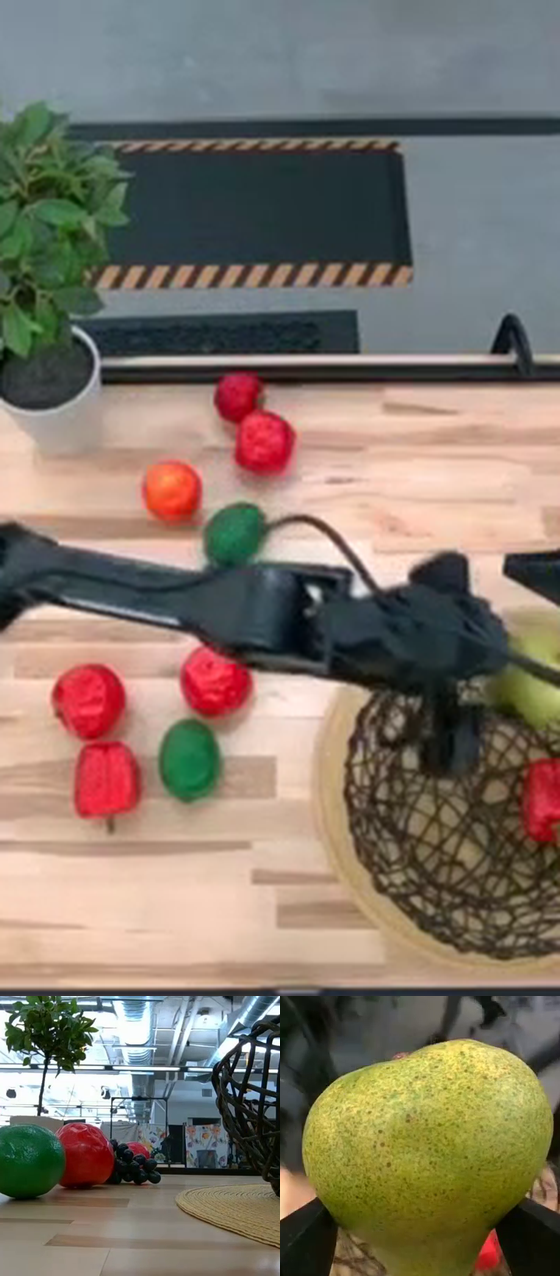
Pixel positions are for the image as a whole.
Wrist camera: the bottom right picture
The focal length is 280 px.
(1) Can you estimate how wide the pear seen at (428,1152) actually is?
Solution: Roughly 7.2 cm
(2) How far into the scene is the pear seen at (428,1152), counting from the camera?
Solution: Roughly 7.2 cm
